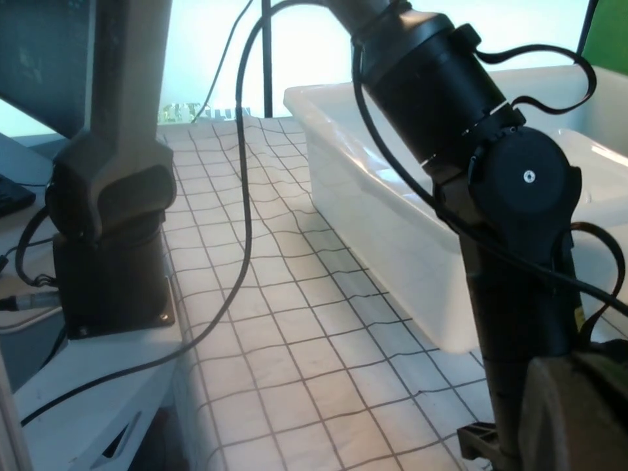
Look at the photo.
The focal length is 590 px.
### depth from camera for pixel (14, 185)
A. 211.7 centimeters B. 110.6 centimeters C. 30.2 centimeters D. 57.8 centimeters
B.

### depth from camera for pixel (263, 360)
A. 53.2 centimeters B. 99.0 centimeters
A.

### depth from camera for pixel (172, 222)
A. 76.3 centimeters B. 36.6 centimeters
A.

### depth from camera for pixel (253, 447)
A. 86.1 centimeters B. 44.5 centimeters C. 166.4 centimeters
B.

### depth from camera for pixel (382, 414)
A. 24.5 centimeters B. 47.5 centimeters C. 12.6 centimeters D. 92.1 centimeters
B.

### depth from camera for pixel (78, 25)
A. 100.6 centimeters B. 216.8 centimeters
A.

